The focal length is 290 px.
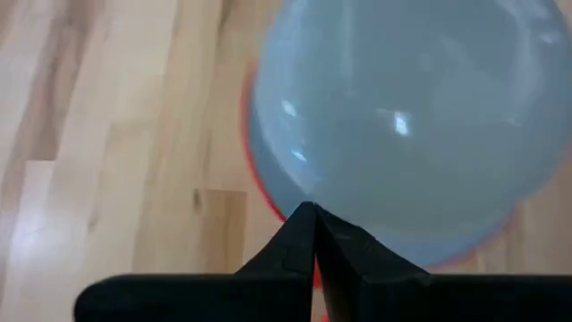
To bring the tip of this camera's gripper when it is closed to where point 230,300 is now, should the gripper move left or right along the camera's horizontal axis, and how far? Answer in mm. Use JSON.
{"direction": "left", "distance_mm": 17}

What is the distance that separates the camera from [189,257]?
0.24 metres

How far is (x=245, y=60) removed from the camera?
11.11 inches

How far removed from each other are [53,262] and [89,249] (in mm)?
33

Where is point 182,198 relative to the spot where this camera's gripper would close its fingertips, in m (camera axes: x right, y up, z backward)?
(-0.102, -0.011, -0.143)

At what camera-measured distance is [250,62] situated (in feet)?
0.92

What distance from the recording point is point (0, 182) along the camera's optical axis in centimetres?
26.8

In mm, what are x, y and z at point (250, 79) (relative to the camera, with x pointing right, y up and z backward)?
(-36, 81, -276)

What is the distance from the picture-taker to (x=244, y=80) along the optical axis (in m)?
0.28

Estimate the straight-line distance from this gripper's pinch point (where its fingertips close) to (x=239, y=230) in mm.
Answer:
148

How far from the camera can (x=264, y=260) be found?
0.203 ft

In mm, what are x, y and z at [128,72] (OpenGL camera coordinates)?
(-161, 92, -288)

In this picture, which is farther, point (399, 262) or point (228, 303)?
point (399, 262)

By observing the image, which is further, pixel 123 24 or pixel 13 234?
pixel 123 24

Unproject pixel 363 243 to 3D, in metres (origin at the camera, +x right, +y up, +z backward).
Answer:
(0.018, -0.020, -0.071)

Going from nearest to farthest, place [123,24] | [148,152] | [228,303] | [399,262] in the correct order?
1. [228,303]
2. [399,262]
3. [148,152]
4. [123,24]

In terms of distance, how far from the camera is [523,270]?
221mm

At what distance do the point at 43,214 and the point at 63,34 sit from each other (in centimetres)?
19.0

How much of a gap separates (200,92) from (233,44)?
0.06m

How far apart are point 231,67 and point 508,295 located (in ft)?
0.92

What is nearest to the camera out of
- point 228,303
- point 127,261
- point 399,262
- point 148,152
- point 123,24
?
point 228,303

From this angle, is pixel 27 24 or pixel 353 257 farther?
pixel 27 24

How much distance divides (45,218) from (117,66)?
15.8cm

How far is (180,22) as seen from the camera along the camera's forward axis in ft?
0.98

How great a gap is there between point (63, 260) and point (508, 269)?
14.36 inches

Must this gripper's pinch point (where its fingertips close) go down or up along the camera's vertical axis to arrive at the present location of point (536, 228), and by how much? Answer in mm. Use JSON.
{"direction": "down", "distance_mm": 32}

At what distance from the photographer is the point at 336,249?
0.07 m
